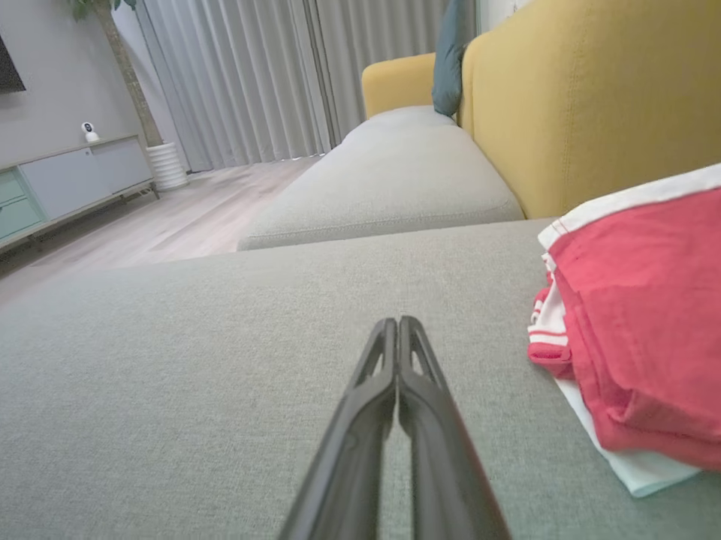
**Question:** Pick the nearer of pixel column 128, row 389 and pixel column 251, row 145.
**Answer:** pixel column 128, row 389

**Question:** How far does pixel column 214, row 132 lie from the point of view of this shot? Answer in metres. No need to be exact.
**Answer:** about 4.00 metres

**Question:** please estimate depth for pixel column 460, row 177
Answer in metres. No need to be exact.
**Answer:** about 0.77 metres

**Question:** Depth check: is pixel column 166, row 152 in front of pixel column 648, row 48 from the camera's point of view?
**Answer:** no

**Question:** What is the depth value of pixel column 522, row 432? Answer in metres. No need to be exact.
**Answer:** about 0.18 metres

